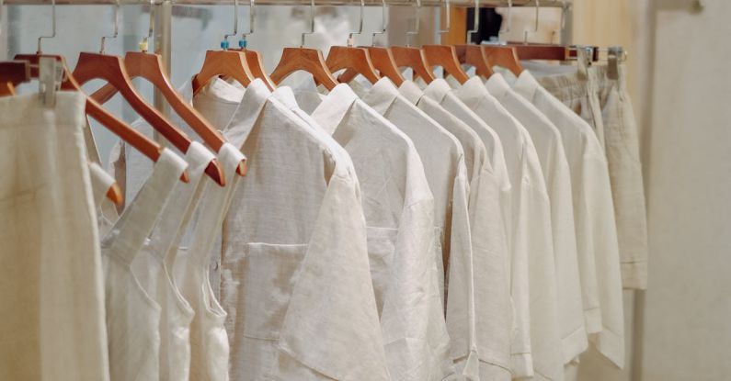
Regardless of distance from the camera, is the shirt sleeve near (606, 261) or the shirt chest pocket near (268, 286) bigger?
shirt sleeve
